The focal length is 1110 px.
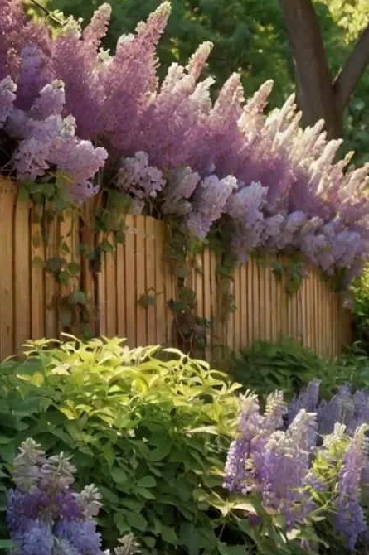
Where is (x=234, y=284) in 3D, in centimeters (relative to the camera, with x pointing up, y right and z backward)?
(-6, 39, -882)

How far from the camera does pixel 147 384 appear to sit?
4.52 meters

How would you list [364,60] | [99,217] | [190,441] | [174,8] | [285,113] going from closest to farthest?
[190,441] → [99,217] → [285,113] → [364,60] → [174,8]

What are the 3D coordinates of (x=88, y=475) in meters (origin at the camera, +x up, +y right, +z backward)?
(-0.70, -0.34, -3.87)

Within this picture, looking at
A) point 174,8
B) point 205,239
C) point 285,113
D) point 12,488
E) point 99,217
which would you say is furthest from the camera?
point 174,8

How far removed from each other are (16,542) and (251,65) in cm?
2962

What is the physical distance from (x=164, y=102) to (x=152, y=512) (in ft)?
11.7

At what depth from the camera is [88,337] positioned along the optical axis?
6299 millimetres

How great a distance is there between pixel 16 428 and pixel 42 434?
116 millimetres

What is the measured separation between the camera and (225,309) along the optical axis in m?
8.55

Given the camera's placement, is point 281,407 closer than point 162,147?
Yes

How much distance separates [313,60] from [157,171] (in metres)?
9.89

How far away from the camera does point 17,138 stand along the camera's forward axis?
18.9 feet

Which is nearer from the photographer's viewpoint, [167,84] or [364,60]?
[167,84]

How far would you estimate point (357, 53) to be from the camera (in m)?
16.9

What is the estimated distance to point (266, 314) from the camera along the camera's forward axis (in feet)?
32.1

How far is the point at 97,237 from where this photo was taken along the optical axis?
6.71 meters

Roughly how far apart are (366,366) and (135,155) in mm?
5526

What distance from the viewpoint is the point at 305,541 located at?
4.64 metres

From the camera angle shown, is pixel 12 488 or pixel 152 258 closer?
pixel 12 488

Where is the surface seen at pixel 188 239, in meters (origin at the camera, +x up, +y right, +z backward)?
(0.26, 0.03, -7.63)

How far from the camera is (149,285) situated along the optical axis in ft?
24.3

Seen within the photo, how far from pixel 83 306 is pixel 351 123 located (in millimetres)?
33463
